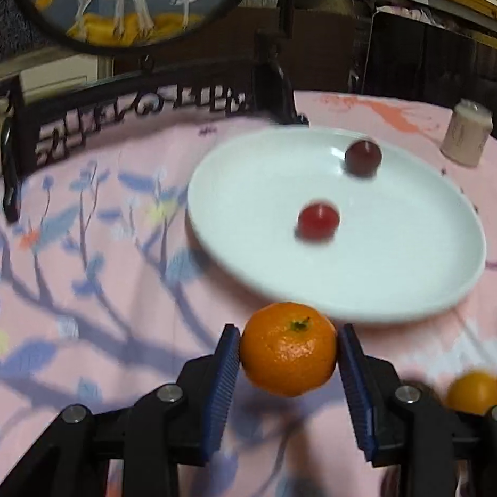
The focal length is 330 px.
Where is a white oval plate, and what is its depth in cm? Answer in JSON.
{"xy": [404, 255], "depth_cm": 26.4}
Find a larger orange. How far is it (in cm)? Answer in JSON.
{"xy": [288, 344], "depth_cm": 10.7}
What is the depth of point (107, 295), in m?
0.206
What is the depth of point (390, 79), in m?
1.032
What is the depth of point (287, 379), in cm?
10.5
